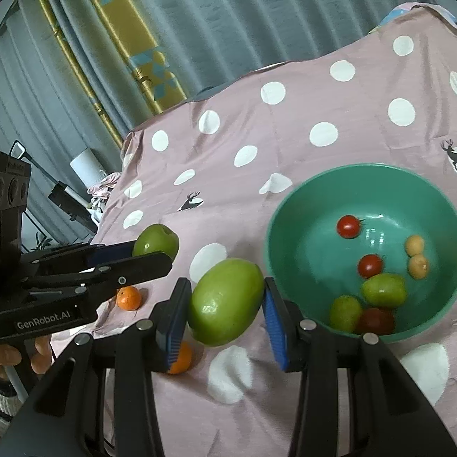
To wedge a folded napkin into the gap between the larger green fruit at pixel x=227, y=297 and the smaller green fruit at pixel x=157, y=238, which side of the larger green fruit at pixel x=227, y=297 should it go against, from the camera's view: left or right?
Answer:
left
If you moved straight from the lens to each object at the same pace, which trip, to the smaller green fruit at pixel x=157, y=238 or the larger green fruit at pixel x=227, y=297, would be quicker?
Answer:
the larger green fruit
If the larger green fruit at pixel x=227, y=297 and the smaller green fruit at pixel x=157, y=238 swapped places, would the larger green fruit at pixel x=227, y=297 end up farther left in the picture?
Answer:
yes
